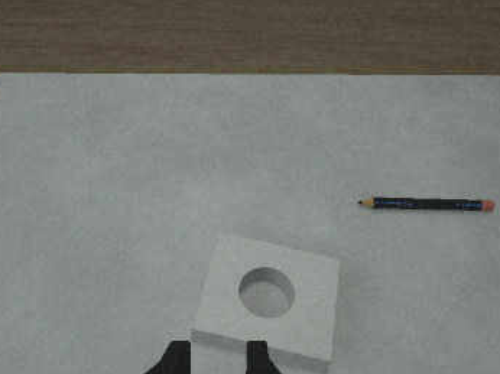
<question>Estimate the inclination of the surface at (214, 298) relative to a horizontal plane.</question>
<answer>0°</answer>
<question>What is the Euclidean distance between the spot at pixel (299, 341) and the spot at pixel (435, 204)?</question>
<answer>0.141 m</answer>
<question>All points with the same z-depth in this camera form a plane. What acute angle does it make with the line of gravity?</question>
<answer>49°</answer>
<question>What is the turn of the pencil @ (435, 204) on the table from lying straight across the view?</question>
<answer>5°</answer>
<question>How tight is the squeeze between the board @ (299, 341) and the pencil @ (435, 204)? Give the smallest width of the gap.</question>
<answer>0.055 m</answer>
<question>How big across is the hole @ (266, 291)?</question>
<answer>0.029 m</answer>
